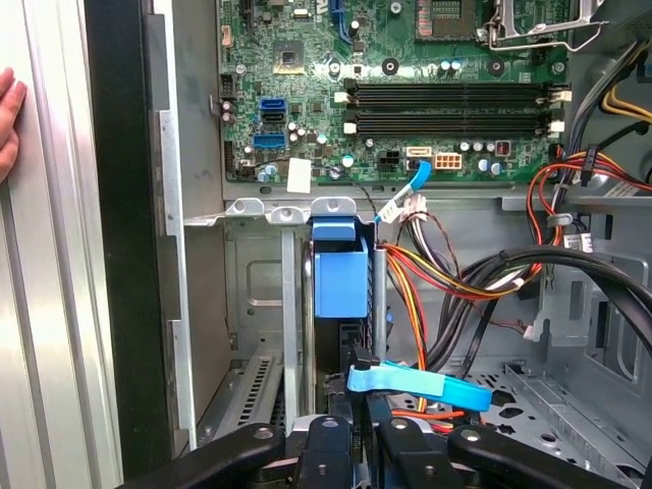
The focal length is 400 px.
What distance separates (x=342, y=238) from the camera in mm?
157

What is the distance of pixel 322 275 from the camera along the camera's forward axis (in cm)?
16.3

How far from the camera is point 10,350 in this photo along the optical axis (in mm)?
337

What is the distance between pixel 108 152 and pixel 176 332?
0.07m

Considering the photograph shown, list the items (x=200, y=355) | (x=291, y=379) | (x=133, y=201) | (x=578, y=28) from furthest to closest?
(x=578, y=28) > (x=200, y=355) > (x=291, y=379) > (x=133, y=201)

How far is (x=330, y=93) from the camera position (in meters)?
0.29

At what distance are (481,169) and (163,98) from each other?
22.7 centimetres

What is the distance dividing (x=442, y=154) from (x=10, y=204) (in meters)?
0.34

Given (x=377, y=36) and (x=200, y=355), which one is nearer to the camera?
(x=200, y=355)

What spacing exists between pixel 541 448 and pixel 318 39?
301 mm

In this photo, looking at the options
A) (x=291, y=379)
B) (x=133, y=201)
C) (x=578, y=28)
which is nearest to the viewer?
(x=133, y=201)

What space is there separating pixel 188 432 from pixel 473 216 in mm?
251

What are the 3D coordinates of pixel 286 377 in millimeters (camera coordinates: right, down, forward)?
(-17, 55, 173)

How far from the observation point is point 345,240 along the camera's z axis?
164mm

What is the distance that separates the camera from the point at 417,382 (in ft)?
0.52

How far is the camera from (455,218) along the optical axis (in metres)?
0.32

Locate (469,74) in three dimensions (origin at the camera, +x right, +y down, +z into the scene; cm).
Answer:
(10.4, -12.7, 29.0)

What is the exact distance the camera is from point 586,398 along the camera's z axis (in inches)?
10.74

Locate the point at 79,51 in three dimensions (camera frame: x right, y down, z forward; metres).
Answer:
(-0.189, -0.152, 0.305)

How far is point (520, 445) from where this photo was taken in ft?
0.33

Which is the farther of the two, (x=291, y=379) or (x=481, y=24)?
(x=481, y=24)

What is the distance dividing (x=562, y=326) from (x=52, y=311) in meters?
0.39

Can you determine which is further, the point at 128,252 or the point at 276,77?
the point at 276,77
